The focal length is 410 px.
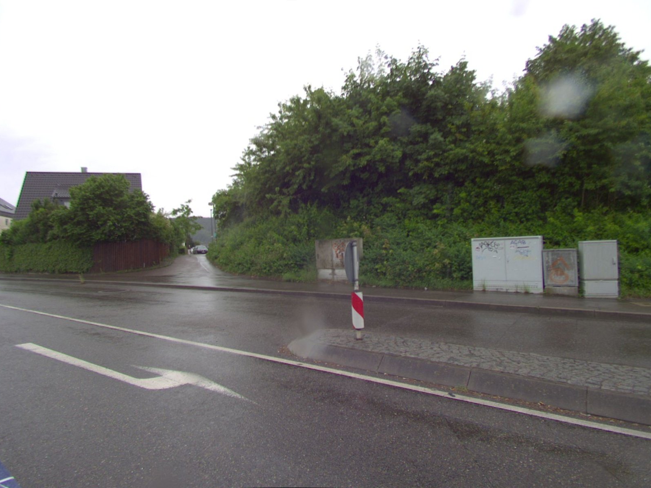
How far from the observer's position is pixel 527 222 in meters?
14.6

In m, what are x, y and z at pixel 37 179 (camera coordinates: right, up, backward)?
(-27.36, 5.98, -36.53)

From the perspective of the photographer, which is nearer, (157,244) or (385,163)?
(385,163)

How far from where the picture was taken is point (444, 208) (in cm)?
1557

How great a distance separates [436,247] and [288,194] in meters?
8.28

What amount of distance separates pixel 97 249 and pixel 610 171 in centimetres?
2336

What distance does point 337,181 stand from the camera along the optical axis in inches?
670

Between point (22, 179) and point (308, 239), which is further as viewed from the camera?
point (22, 179)

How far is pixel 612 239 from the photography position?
10938 mm

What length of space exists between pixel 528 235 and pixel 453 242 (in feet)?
7.59

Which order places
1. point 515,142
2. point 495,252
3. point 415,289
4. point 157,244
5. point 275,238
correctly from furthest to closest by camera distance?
point 157,244 > point 275,238 > point 515,142 > point 415,289 > point 495,252

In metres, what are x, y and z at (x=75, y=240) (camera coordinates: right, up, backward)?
(-14.11, 0.16, -21.96)

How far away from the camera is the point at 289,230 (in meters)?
18.0

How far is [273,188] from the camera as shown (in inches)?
787

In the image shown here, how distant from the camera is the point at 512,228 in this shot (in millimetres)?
13942

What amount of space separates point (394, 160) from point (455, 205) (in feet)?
9.22

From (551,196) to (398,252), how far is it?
5.79 meters

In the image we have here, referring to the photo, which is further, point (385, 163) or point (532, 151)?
point (385, 163)

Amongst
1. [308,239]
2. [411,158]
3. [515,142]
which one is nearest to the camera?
[515,142]

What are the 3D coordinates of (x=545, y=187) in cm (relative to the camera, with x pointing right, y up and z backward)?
(890, 224, -1728)

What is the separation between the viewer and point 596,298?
10961 mm

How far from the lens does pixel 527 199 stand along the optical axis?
577 inches

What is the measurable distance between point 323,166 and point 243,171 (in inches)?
258
